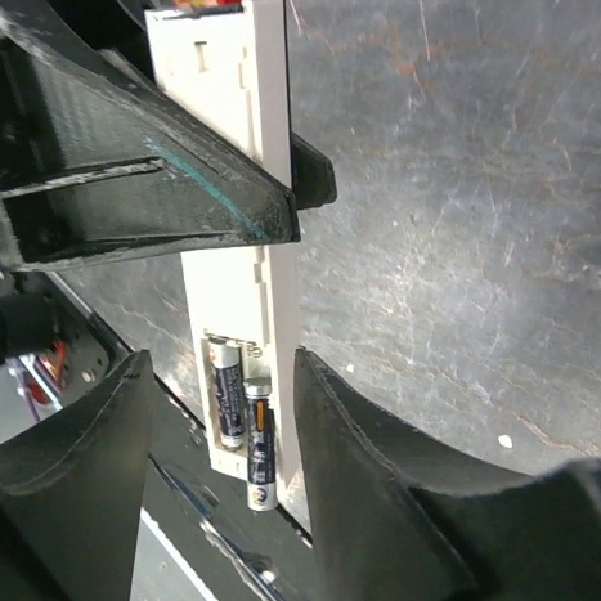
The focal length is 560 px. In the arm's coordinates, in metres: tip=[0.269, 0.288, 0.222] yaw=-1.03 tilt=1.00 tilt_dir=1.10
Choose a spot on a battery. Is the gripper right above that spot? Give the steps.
Battery: at (259, 386)
Spot straight below the gripper: (268, 350)
Gap right in the picture ≈ -0.006 m
Gap up in the picture ≈ -0.013 m
Picture right, in the arm's axes = (cos(yaw), sin(yaw)) = (cos(-1.03), sin(-1.03)) = (0.515, -0.857)
Picture up, in the arm's axes = (-sin(yaw), cos(yaw)) = (0.857, 0.515)
Move = gap right * picture right + gap up * picture up = -0.006 * (0.515, -0.857) + (-0.013) * (0.857, 0.515) = (-0.014, -0.002) m
Target = tip + move = (0.269, 0.288) + (-0.014, -0.002) = (0.255, 0.286) m
Distance to move = sqrt((-0.014)^2 + (-0.002)^2) = 0.014 m
Lined up (within 0.02 m)? 0.014 < 0.02, so yes
